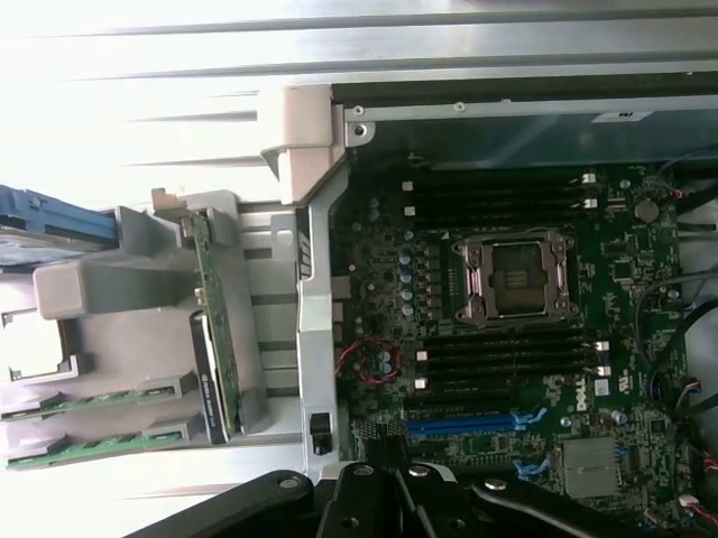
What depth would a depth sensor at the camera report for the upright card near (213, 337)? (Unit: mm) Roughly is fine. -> 296
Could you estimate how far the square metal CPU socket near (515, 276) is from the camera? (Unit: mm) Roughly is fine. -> 361
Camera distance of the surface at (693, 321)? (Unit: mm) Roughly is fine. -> 347
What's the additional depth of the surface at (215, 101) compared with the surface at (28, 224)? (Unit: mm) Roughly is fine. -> 143
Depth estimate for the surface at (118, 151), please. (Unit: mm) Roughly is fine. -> 381
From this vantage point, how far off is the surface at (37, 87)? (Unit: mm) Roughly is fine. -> 381
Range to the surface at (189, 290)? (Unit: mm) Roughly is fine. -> 370
